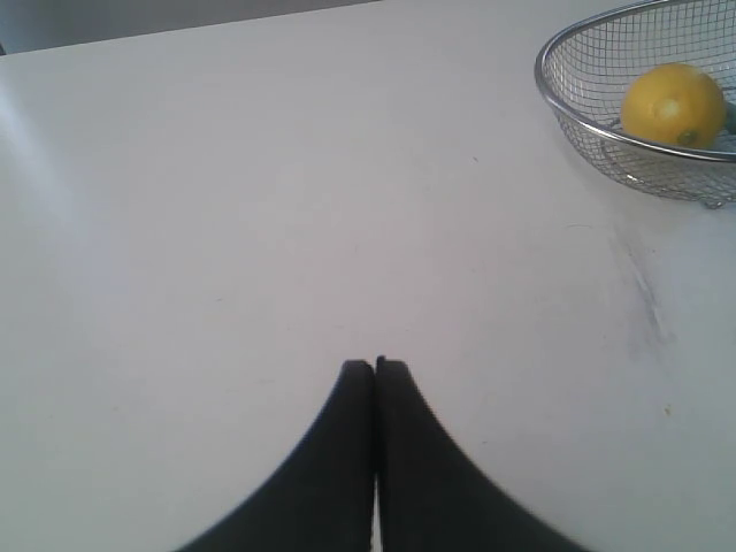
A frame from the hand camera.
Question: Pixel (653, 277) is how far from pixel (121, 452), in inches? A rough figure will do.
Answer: My estimate is 11 inches.

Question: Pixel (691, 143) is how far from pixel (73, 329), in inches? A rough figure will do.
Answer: My estimate is 15 inches.

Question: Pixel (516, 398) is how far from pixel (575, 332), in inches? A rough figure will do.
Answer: My estimate is 2 inches.

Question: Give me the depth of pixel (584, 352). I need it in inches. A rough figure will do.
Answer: 11 inches.

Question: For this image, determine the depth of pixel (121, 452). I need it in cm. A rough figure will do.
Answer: 25 centimeters from the camera.

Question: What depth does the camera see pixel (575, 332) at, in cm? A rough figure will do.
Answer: I'd estimate 28 centimeters.

